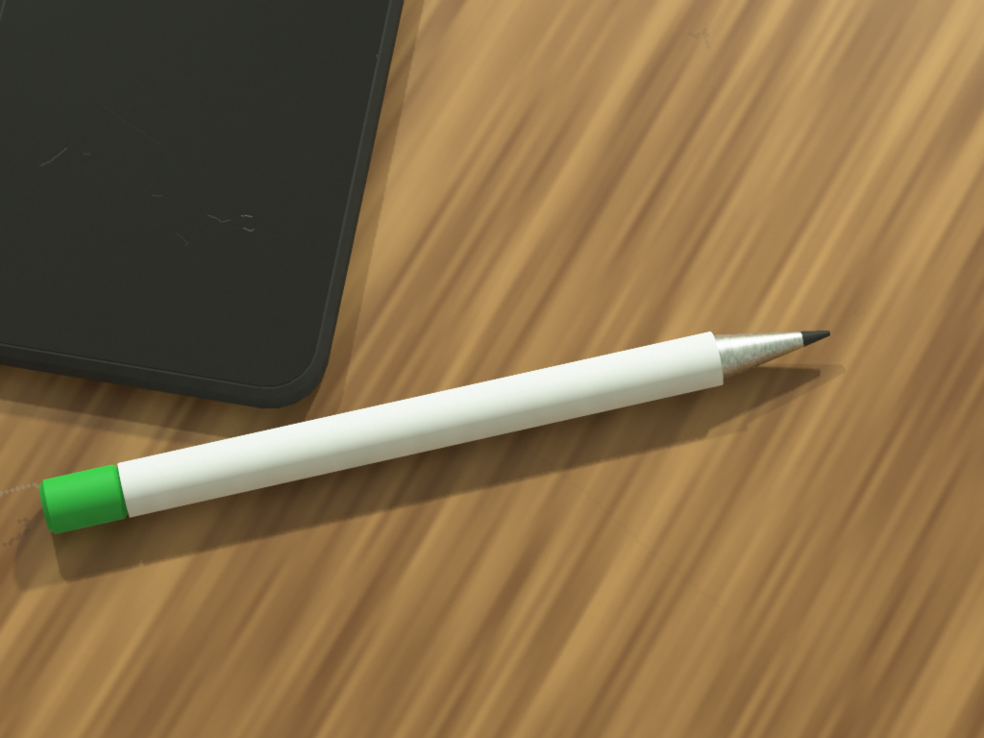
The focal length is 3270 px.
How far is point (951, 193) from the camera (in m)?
0.618
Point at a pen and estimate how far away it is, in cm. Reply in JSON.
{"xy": [407, 427], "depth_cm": 59.1}
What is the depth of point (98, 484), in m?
0.587
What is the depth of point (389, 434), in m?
0.591
